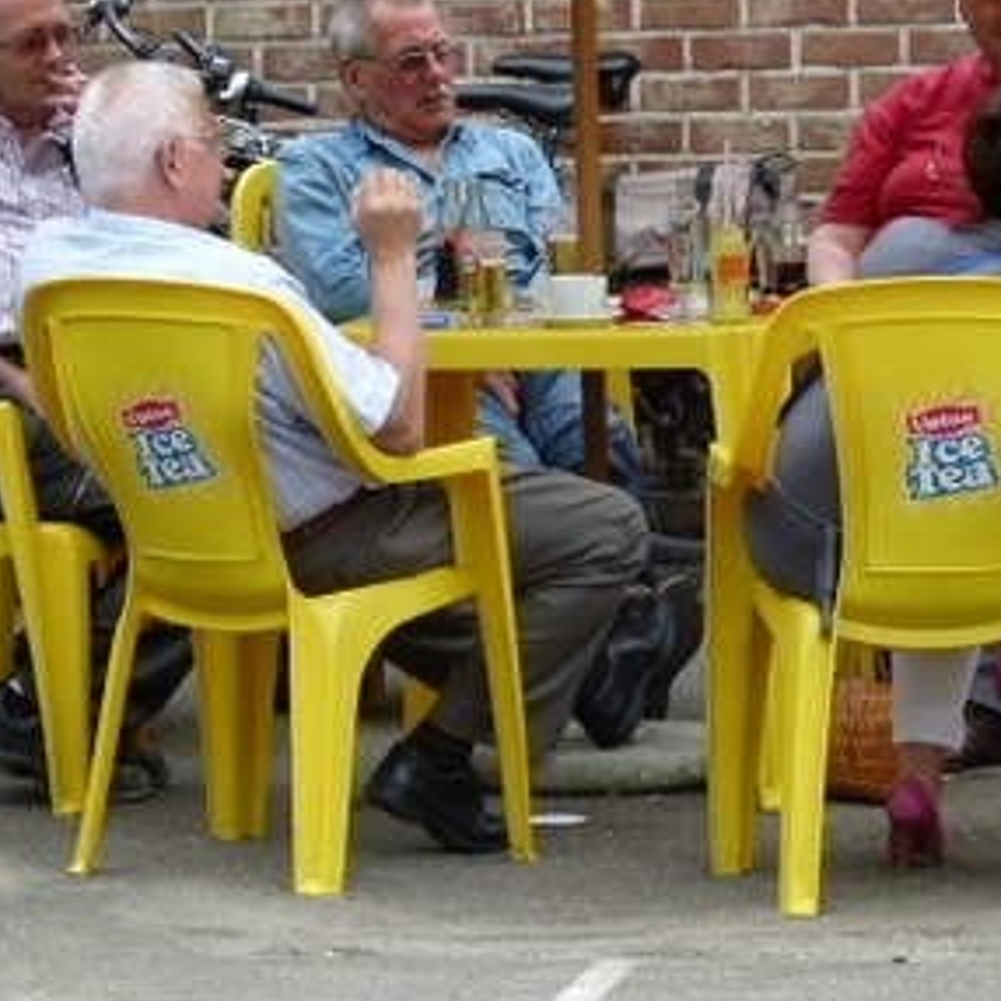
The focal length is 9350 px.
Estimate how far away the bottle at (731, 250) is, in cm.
1335.1
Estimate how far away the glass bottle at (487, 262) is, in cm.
1365.0
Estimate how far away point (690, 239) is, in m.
13.503
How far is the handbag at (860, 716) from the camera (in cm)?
1418.0
